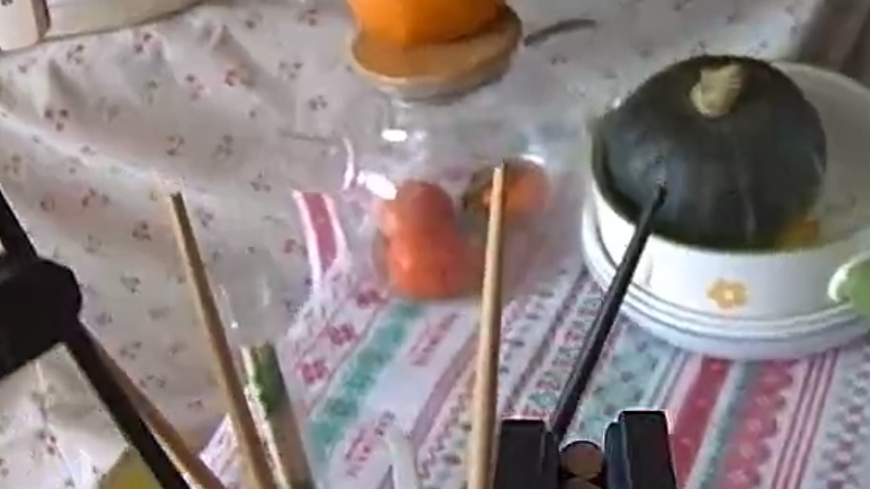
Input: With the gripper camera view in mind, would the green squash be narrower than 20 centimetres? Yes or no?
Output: Yes.
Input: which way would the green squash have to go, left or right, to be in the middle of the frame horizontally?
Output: Left.
